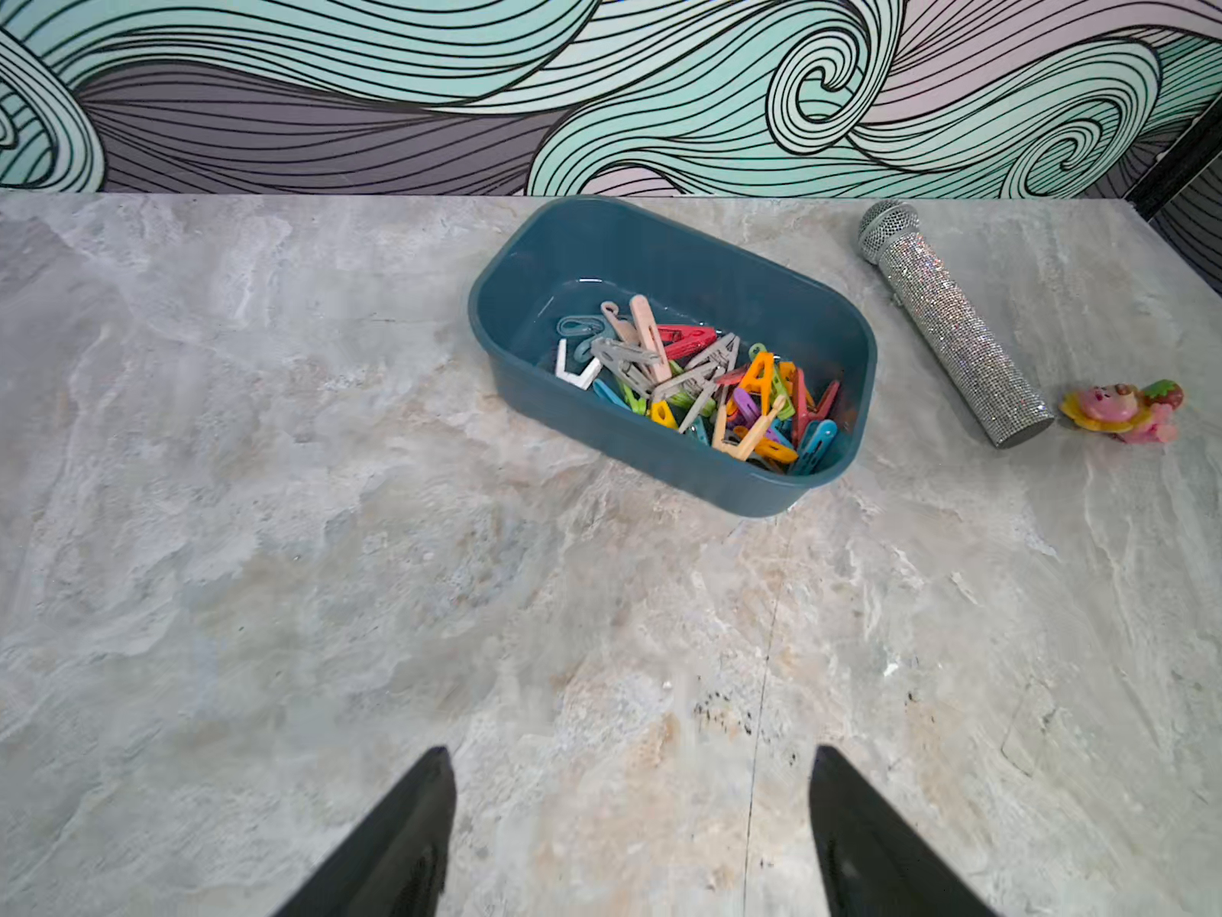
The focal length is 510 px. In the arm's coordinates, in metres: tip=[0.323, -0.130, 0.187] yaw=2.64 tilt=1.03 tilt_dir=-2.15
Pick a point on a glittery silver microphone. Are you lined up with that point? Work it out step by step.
Glittery silver microphone: at (948, 317)
Where the gripper would land, going straight down: (583, 790)
Offset right in the image ≈ 0.275 m
Offset up in the image ≈ 0.304 m
Image right, in the arm's axes = (cos(yaw), sin(yaw)) = (cos(2.64), sin(2.64)) = (-0.877, 0.481)
Image up, in the arm's axes = (-sin(yaw), cos(yaw)) = (-0.481, -0.877)
Move = offset right × image right + offset up × image up = 0.275 × (-0.877, 0.481) + 0.304 × (-0.481, -0.877) = (-0.387, -0.134) m
Goal = tip + move = (0.323, -0.130) + (-0.387, -0.134) = (-0.064, -0.264) m
Length of the move = √((-0.387)² + (-0.134)²) = 0.410 m
Lined up (within 0.02 m)? 0.410 ≥ 0.02, so no
